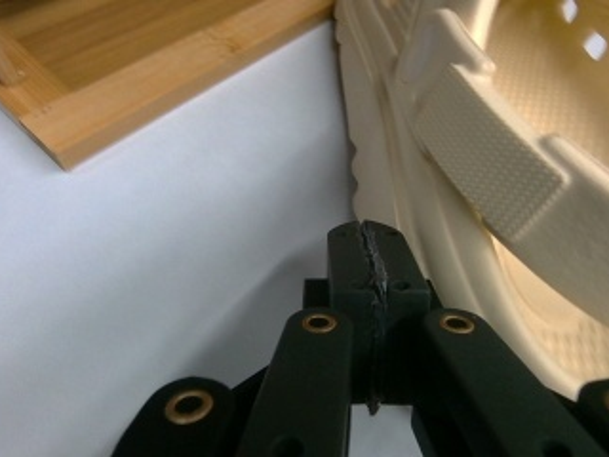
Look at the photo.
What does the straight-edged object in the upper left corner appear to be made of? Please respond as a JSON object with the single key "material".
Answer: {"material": "wood or bamboo"}
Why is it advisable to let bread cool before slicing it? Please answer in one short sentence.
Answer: Cooling allows the crumb to set, so the bread slices cleanly rather than becoming gummy.
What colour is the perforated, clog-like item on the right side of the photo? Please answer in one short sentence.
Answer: The item is cream or pale beige.
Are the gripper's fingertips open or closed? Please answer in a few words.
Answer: Closed, pressed together
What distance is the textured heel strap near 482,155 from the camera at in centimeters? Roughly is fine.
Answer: 8 centimetres
